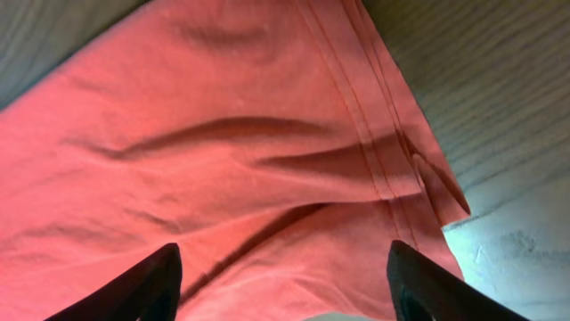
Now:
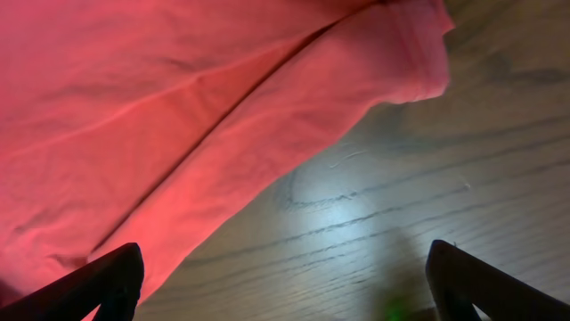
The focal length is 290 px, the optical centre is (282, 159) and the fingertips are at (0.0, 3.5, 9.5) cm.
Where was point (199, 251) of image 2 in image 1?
out of view
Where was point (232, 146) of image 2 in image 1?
[230, 300]
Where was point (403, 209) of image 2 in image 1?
out of view
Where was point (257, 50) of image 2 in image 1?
[246, 214]
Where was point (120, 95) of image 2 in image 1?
[106, 242]
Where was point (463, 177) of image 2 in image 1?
out of view
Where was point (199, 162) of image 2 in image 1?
[198, 310]
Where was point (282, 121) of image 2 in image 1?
[282, 283]
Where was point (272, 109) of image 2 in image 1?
[269, 275]
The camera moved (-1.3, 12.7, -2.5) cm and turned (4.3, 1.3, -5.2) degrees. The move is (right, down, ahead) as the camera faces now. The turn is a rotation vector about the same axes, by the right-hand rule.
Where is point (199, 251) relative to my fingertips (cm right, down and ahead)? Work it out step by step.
In image 1: out of view, so can't triangulate
Depth by eye: about 28.6 cm
Right of the camera: about -8.3 cm
Down from the camera: about 9.2 cm
From the fingertips = (right, down, depth) - fingertips = (-8.3, 9.2, 28.6) - (0.0, 3.5, 9.5) = (-8.3, 5.7, 19.1) cm
Between the fingers? no
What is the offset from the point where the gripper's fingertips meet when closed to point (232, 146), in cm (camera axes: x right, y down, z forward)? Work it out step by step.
In image 1: (230, 300)
Lens distortion: small
Without the rotation = (230, 300) rotated by (-4.3, -1.3, 5.2) degrees = (207, 323)
Parallax in y = 323 - 146 = 177 px
Pixels from centre = 323 - 159 = 164 px
Depth = (focal length * move down - pixels from centre * move ahead) / parallax = (290 * 12.7 - 164 * (-2.5)) / 177 = (3683 - (-410)) / 177 = 4093 / 177 = 23.1 cm
Right of the camera = (x - centre x) * depth / focal length = (232 - 282) * 23.1 / 290 = -4.0 cm
Down from the camera = (y - centre y) * depth / focal length = (146 - 159) * 23.1 / 290 = -1.0 cm
From the fingertips = (right, down, depth) - fingertips = (-4.0, -1.0, 23.1) - (0.0, 3.5, 9.5) = (-4.0, -4.5, 13.6) cm
Between the fingers? no
